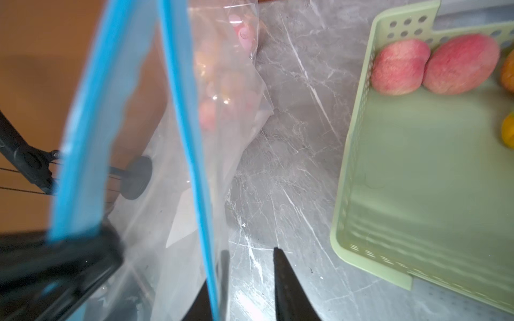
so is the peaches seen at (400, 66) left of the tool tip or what no
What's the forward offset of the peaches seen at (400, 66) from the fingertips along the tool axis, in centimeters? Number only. 19.4
